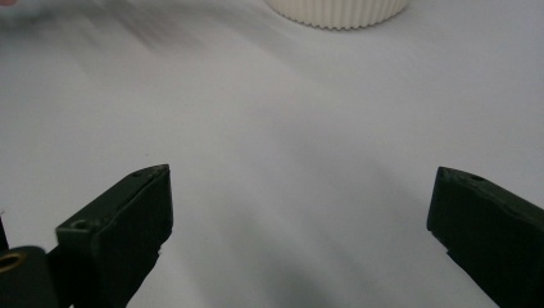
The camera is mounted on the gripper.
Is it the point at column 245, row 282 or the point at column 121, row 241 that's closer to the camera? The point at column 121, row 241
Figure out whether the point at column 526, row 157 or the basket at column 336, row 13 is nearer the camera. The point at column 526, row 157
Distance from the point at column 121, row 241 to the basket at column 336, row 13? 22.5 centimetres
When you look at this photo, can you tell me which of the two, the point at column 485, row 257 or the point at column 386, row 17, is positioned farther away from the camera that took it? The point at column 386, row 17
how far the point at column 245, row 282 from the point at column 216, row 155 8.0 centimetres
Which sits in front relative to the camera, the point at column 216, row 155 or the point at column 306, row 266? The point at column 306, row 266
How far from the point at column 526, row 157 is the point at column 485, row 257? 12.9 centimetres
